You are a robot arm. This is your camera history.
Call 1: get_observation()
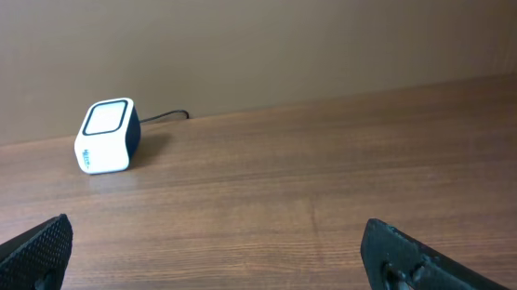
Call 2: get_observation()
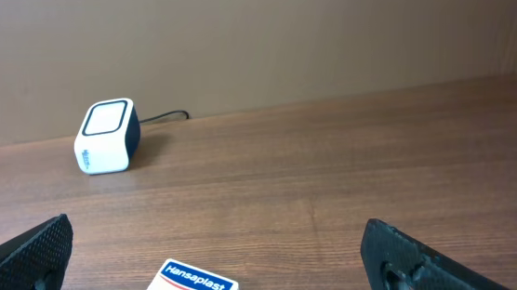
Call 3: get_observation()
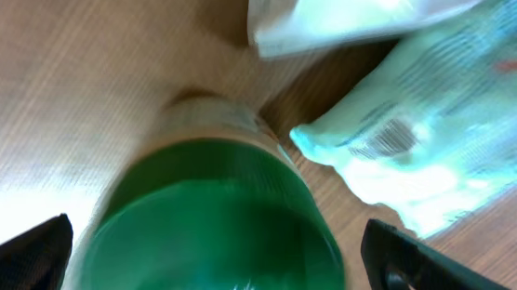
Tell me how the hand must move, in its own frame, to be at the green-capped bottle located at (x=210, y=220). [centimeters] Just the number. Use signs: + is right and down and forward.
(-0.1, -2.3, -2.0)
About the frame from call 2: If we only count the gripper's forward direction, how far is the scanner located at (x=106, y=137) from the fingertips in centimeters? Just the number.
36.1
